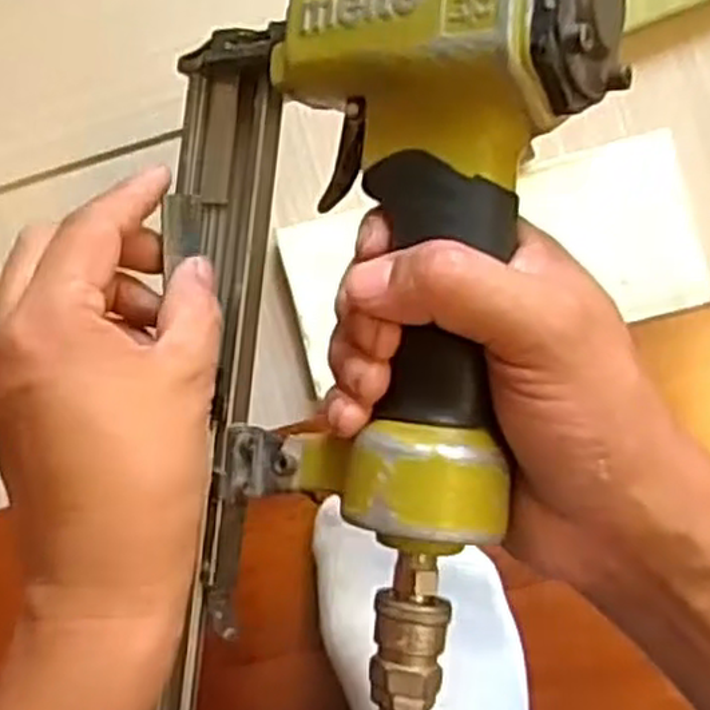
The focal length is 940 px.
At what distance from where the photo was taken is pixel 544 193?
1.771 feet

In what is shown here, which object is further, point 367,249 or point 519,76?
point 367,249

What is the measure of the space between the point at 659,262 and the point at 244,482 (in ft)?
0.991

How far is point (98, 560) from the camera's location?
27.4 cm

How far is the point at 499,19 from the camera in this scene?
26.8 cm

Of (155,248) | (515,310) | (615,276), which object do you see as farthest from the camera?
(615,276)

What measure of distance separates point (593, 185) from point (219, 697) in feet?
1.174

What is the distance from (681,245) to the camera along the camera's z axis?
535mm

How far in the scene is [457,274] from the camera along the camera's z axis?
0.870ft

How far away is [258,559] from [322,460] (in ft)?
0.755

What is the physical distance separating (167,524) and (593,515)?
0.408 ft

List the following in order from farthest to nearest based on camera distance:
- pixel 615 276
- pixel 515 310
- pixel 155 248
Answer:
pixel 615 276 > pixel 155 248 > pixel 515 310

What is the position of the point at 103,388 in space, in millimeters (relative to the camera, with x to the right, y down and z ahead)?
(-76, 10, 277)

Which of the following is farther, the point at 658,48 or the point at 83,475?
the point at 658,48

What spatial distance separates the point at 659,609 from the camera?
29.1 centimetres

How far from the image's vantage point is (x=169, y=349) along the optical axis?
299 millimetres

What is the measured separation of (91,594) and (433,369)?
0.400ft

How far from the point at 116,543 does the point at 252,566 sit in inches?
10.27

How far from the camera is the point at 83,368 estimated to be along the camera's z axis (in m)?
0.276

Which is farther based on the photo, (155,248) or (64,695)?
(155,248)

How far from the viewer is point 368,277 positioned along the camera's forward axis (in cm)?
28.2

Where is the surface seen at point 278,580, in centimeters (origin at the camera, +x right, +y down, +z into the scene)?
(-4.4, 12.6, 52.6)

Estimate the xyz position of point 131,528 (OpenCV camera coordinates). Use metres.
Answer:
(-0.067, 0.051, 0.276)
